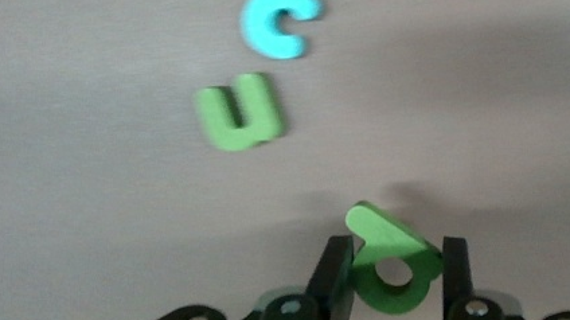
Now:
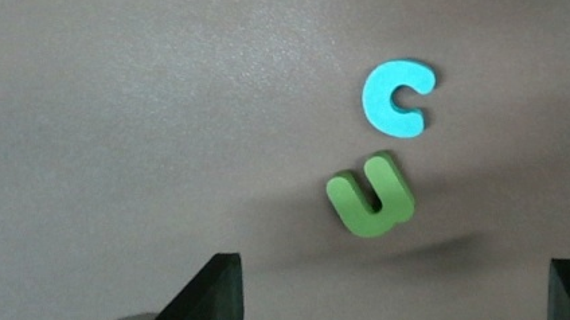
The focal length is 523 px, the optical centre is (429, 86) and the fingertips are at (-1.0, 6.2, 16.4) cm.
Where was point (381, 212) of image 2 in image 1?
[243, 127]
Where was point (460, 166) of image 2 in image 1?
[331, 95]
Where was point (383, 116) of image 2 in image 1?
[259, 35]
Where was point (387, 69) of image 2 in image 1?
out of view
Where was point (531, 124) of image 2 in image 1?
[405, 65]
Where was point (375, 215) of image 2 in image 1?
[237, 129]
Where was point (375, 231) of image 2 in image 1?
[234, 146]
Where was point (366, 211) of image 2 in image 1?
[229, 126]
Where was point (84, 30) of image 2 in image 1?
out of view
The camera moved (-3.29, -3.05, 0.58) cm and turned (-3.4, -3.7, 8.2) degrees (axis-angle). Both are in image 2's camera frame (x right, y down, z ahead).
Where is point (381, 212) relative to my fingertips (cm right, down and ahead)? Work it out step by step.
In image 1: (243, 127)
Lens distortion: small
With the camera's turn undone = (243, 127) rotated by (3.4, 3.7, -8.2) degrees = (286, 119)
Shift in x = 286 - 381 = -95 px
Pixels from centre = 286 - 429 = -143 px
Depth = (focal length · move right - pixels from centre · move ahead) / shift = (523 · (-3.29) - (-143) · 0.58) / (-95) = (-1720.67 - (-82.94)) / (-95) = -1637.73 / (-95) = 17.2 cm
Right of the camera = (x - centre x) · depth / focal length = (381 - 429) · 17.2 / 523 = -1.6 cm
Down from the camera = (y - centre y) · depth / focal length = (212 - 86) · 17.2 / 523 = 4.1 cm
Offset = (right, down, depth) - fingertips = (-1.6, 4.1, 17.2) - (-1.0, 6.2, 16.4) = (-0.6, -2.1, 0.8) cm
Would closing now pinch that exact spot? no
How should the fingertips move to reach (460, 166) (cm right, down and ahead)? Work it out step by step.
In image 1: (331, 95)
Lens distortion: small
With the camera's turn undone = (331, 95) rotated by (3.4, 3.7, -8.2) degrees = (366, 75)
Shift in x = 366 - 460 = -94 px
Pixels from centre = 366 - 429 = -63 px
Depth = (focal length · move right - pixels from centre · move ahead) / shift = (523 · (-3.29) - (-63) · 0.58) / (-94) = (-1720.67 - (-36.54)) / (-94) = -1684.13 / (-94) = 17.9 cm
Right of the camera = (x - centre x) · depth / focal length = (460 - 429) · 17.9 / 523 = 1.1 cm
Down from the camera = (y - centre y) · depth / focal length = (166 - 86) · 17.9 / 523 = 2.7 cm
Offset = (right, down, depth) - fingertips = (1.1, 2.7, 17.9) - (-1.0, 6.2, 16.4) = (2.1, -3.5, 1.5) cm
Would closing now pinch that exact spot? no
